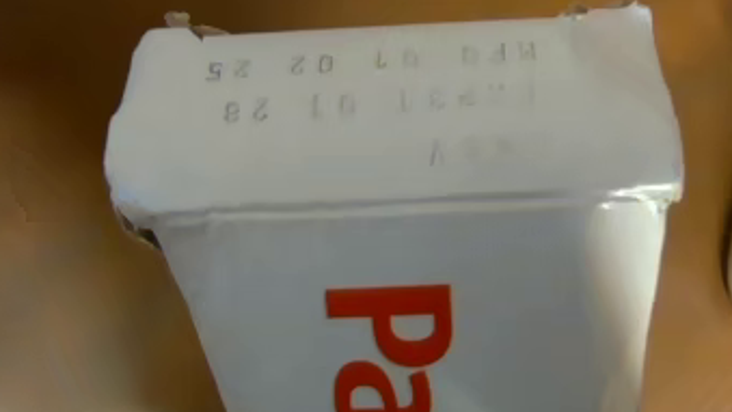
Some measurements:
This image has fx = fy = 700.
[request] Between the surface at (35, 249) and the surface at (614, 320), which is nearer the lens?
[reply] The surface at (614, 320)
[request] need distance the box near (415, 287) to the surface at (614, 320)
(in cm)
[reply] 1.8 centimetres
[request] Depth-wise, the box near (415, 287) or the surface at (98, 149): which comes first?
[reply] The box near (415, 287)
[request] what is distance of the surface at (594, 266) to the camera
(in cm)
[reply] 5.7 centimetres
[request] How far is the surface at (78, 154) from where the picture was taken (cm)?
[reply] 14.4 centimetres
